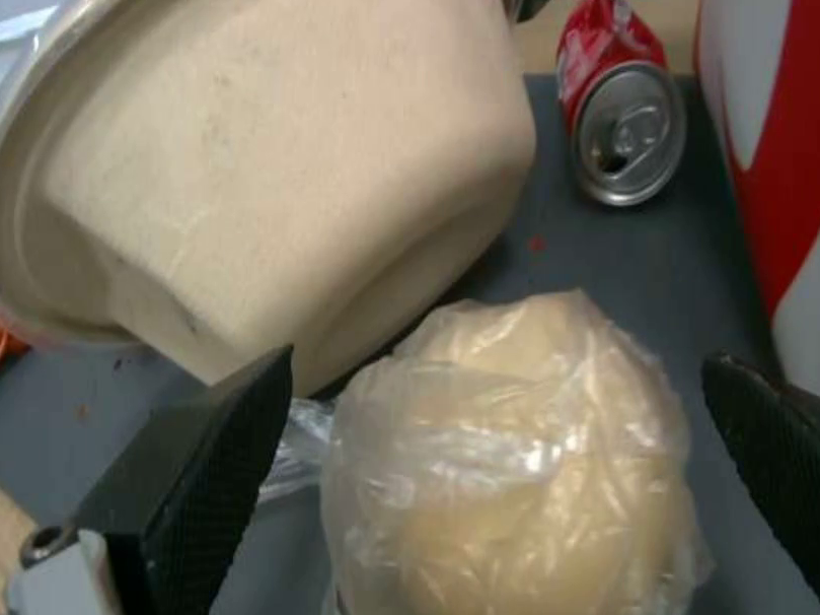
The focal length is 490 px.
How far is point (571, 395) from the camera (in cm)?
10.1
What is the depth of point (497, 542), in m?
0.091
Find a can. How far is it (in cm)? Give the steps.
Pixel: (622, 107)
Endpoints: (561, 110), (676, 86)
Apparent span = √((676 - 561)² + (110 - 86)²) = 117 px
Physical span ≈ 5.4 cm
Depth = focal length × physical span / apparent span = 490 × 5.4 / 117 = 22.6 cm
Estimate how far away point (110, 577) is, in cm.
6.6
